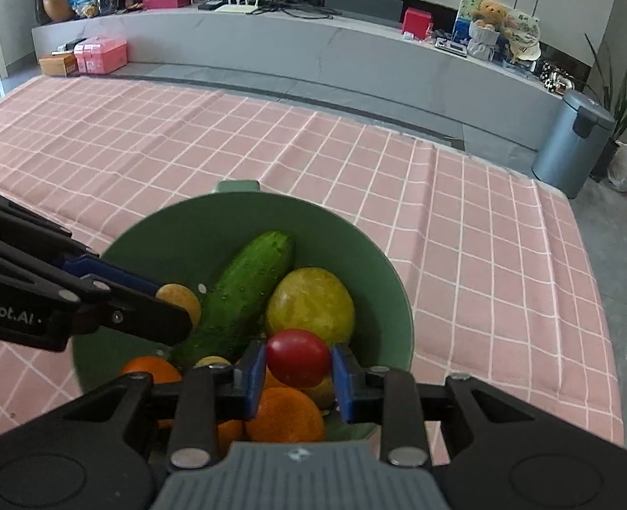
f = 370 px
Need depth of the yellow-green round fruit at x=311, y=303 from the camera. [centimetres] 22.7 centimetres
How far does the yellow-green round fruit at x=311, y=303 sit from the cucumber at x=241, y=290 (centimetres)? 4.6 centimetres
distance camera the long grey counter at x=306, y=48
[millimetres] 1512 millimetres
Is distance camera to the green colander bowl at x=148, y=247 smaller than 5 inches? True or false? false
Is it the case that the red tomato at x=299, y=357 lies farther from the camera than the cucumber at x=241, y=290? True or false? false
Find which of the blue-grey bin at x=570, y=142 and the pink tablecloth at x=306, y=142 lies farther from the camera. the blue-grey bin
